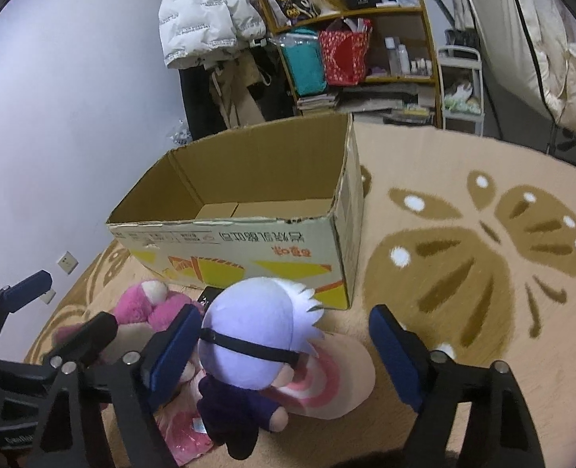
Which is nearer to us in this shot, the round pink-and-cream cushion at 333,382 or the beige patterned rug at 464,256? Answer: round pink-and-cream cushion
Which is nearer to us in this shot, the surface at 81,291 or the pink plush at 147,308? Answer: pink plush at 147,308
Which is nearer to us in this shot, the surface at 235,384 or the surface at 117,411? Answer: surface at 117,411
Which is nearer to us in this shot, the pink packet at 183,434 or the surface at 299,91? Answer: pink packet at 183,434
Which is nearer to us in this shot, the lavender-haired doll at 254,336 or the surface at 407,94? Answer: lavender-haired doll at 254,336
